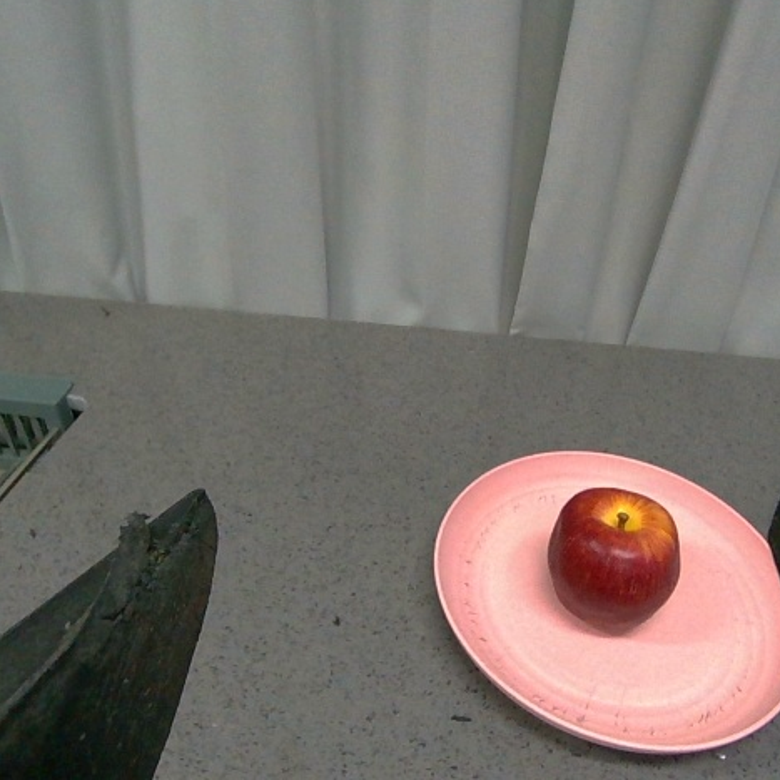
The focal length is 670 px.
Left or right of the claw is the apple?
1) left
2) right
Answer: 2)
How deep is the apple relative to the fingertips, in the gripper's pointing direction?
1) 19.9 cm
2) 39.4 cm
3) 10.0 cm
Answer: 1)
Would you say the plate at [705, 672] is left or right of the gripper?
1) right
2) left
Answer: 1)
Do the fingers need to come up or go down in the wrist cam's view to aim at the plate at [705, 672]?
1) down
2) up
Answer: 1)
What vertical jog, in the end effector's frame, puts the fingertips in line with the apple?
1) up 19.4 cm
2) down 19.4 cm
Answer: 2)
